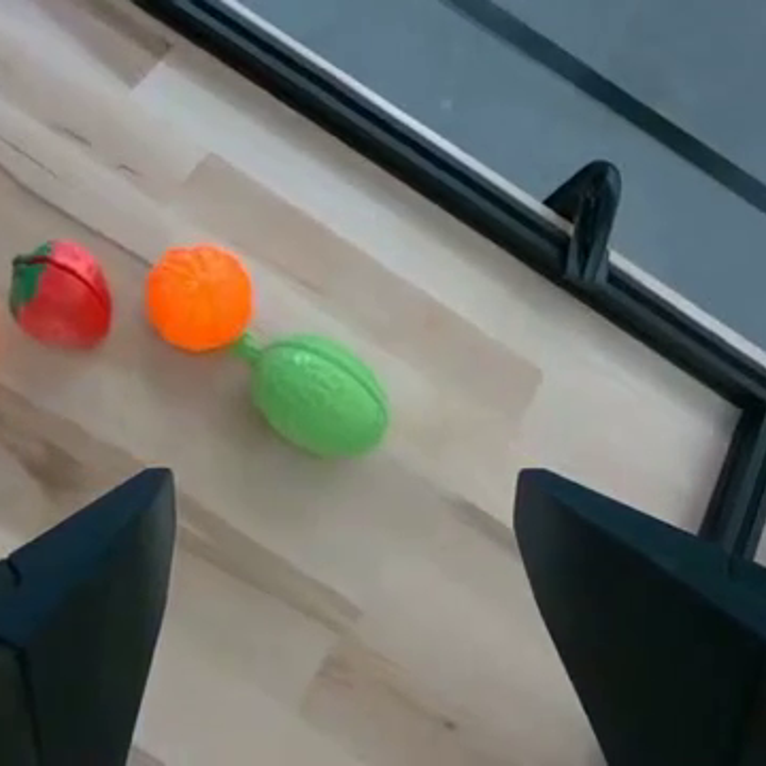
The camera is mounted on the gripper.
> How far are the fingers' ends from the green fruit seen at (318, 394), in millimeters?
~206 millimeters
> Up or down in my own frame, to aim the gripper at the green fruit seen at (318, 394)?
down
